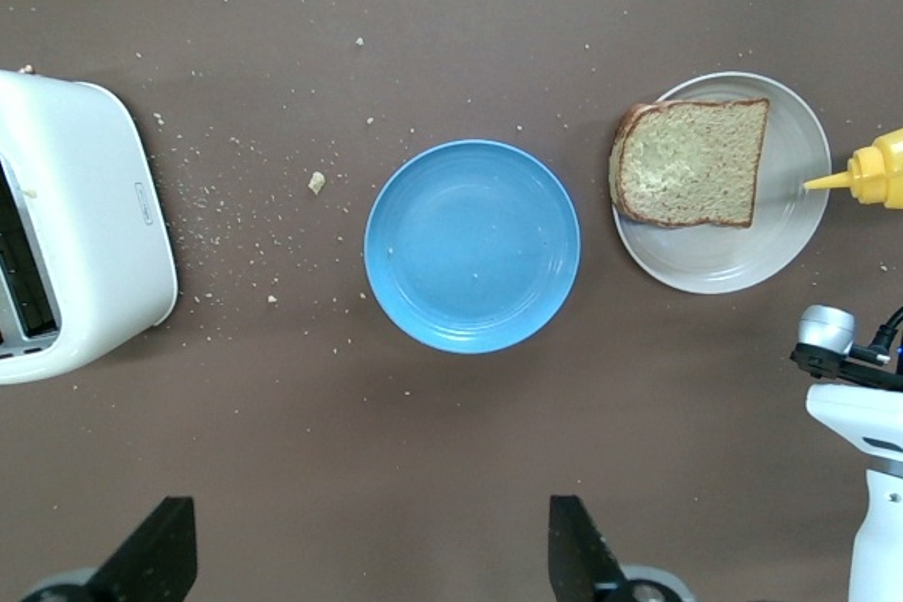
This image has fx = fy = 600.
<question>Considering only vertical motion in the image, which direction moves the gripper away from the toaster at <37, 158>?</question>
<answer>Down</answer>
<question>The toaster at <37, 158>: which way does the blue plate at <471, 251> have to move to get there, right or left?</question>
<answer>Left</answer>
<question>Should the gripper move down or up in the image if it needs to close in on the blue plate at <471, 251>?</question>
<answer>Up</answer>
